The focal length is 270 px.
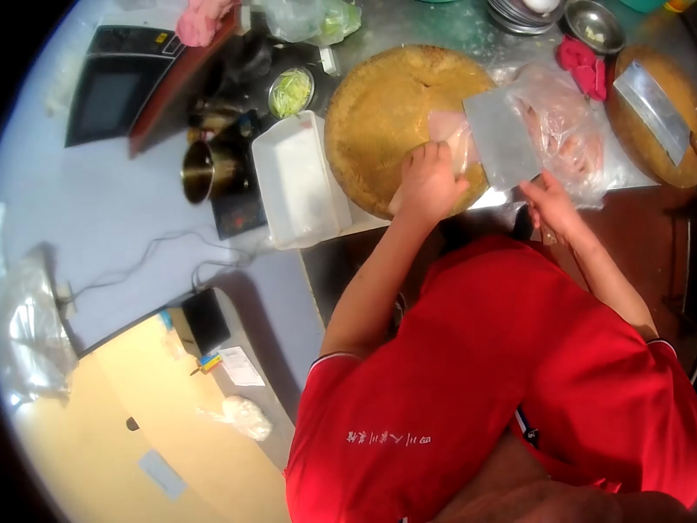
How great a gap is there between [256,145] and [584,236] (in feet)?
2.656

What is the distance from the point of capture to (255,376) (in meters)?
0.753

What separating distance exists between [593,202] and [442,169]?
29.7 centimetres

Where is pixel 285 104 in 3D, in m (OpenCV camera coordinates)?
(-0.198, -0.445, 0.666)

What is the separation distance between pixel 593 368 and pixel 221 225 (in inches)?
40.08

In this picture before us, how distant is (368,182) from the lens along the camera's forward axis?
54.0 cm

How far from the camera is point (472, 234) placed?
1.284 metres

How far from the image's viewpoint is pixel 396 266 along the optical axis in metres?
0.394

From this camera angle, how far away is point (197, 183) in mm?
705

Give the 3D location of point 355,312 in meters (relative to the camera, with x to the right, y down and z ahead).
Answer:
(0.009, 0.073, 0.387)

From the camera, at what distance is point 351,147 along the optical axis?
21.56 inches

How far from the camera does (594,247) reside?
281mm

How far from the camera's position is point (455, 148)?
1.434 ft

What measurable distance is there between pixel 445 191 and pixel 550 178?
7.41 inches

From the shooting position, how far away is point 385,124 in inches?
19.93

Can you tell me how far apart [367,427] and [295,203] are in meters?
0.665

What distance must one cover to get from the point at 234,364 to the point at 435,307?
2.495 ft

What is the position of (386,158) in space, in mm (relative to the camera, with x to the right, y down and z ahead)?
(72, -211, 520)
